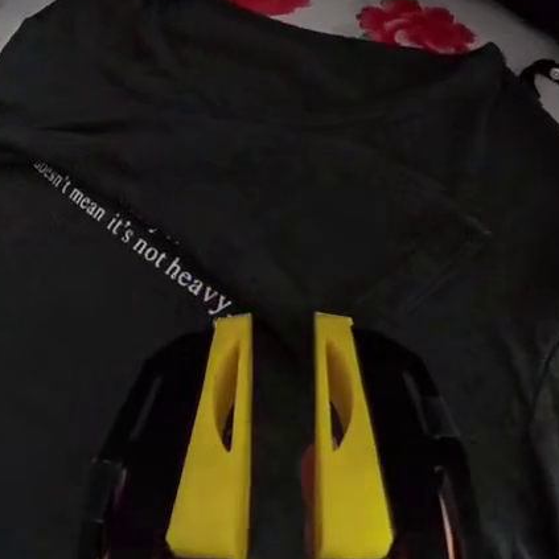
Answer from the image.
Which is farther away in this picture, point (97, 127) or point (448, 143)?
Point (97, 127)
Which is farther away in this picture, point (333, 274) or point (247, 41)?
Point (247, 41)
Which is farther away in this picture, point (539, 288) or point (148, 205)?
Point (148, 205)
If I drew a straight line from point (97, 127) to point (539, 288), how long would it be?
29.5 cm
At what distance from the camera does point (131, 81) appear?
24.4 cm
Calculate the distance from point (247, 41) to point (148, 205).
14.7 cm
